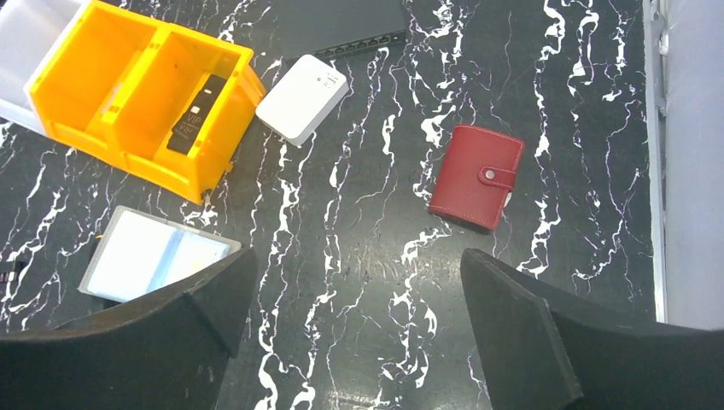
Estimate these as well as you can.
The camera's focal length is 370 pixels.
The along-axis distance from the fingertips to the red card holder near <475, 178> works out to 19.3 cm.
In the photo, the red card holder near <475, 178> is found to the right of the gripper.
